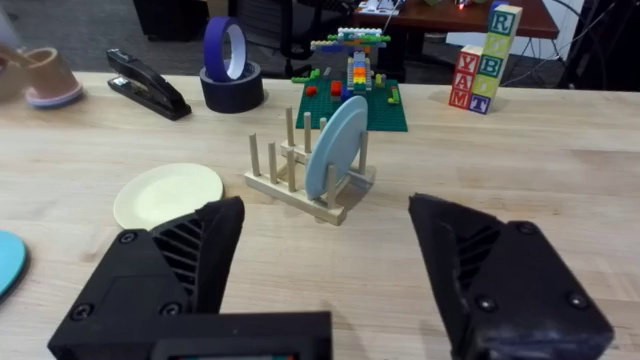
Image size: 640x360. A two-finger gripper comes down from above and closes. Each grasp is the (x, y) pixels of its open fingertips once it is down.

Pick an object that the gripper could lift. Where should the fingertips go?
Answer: [[314, 133], [373, 136]]

